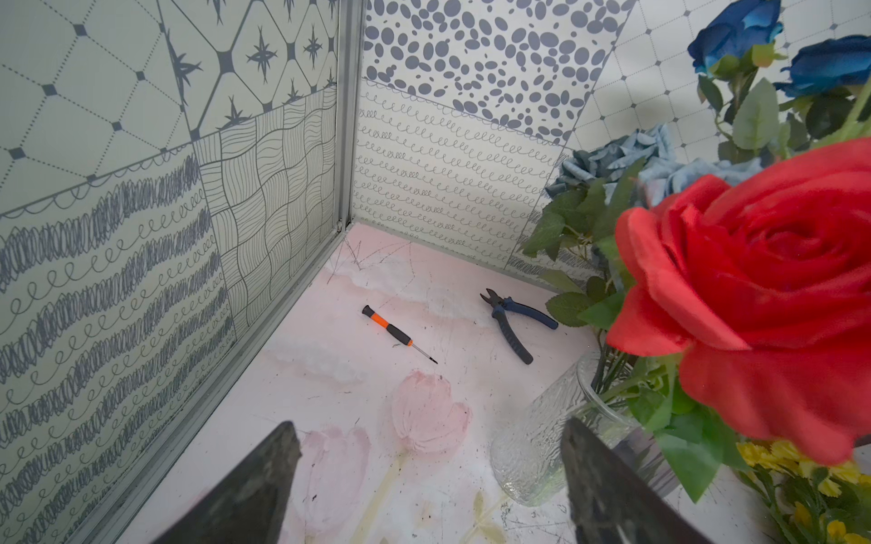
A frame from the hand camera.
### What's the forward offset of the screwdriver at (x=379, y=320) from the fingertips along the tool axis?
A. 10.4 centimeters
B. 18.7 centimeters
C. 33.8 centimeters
C.

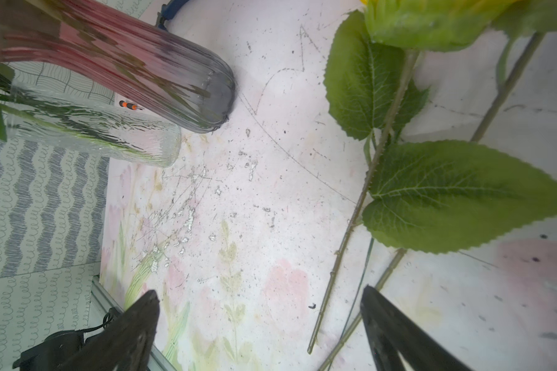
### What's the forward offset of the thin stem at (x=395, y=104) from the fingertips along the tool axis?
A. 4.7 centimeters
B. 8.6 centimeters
B.

